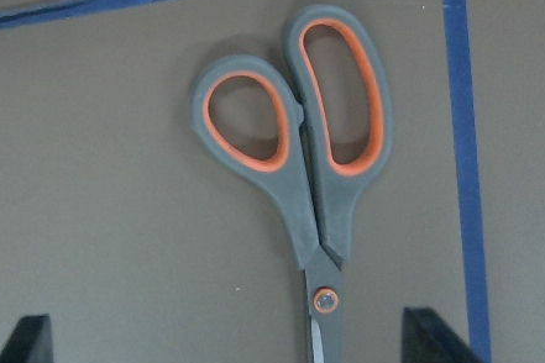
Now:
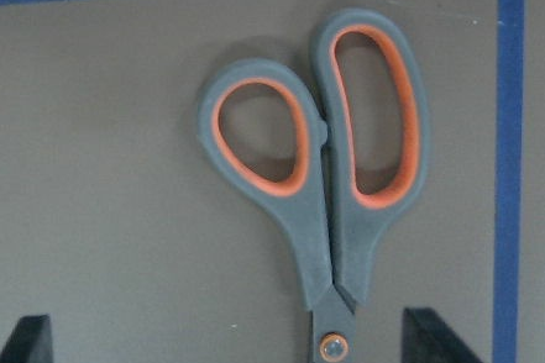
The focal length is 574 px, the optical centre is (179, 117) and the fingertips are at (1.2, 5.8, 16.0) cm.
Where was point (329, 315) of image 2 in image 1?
[319, 272]
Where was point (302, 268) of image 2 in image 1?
[292, 233]
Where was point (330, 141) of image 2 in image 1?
[306, 120]
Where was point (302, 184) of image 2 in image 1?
[285, 159]
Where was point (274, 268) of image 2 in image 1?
[268, 235]
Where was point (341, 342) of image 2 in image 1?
[332, 295]
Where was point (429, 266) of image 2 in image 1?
[403, 223]
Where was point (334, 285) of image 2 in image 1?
[321, 245]
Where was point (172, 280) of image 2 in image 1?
[181, 254]
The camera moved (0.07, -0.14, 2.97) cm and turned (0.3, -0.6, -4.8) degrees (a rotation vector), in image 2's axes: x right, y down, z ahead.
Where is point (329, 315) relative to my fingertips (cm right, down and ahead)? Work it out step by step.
Match in image 1: (319, 272)
Lens distortion: small
Without the rotation = (319, 272) rotated by (-0.3, 0.6, 4.8) degrees = (312, 287)
Disparity in y = 287 - 315 = -28 px
Pixels from centre = 287 - 117 = 170 px
Depth = (focal length × move down - pixels from centre × move ahead) / disparity = (574 × (-0.14) - 170 × 2.97) / (-28) = (-80.36 - 504.9) / (-28) = -585.26 / (-28) = 20.9 cm
Right of the camera = (x - centre x) × depth / focal length = (329 - 179) × 20.9 / 574 = 5.5 cm
Down from the camera = (y - centre y) × depth / focal length = (315 - 117) × 20.9 / 574 = 7.2 cm
Offset = (right, down, depth) - fingertips = (5.5, 7.2, 20.9) - (1.2, 5.8, 16.0) = (4.3, 1.4, 4.9) cm
Between the fingers? no
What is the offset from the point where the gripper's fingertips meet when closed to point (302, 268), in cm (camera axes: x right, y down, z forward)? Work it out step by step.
Match in image 1: (292, 233)
Lens distortion: small
Without the rotation = (292, 233) rotated by (-0.3, 0.6, 4.8) degrees = (288, 246)
Disparity in y = 246 - 268 = -22 px
Pixels from centre = 246 - 117 = 129 px
Depth = (focal length × move down - pixels from centre × move ahead) / disparity = (574 × (-0.14) - 129 × 2.97) / (-22) = (-80.36 - 383.13) / (-22) = -463.49 / (-22) = 21.1 cm
Right of the camera = (x - centre x) × depth / focal length = (302 - 179) × 21.1 / 574 = 4.5 cm
Down from the camera = (y - centre y) × depth / focal length = (268 - 117) × 21.1 / 574 = 5.6 cm
Offset = (right, down, depth) - fingertips = (4.5, 5.6, 21.1) - (1.2, 5.8, 16.0) = (3.3, -0.2, 5.1) cm
Between the fingers? no
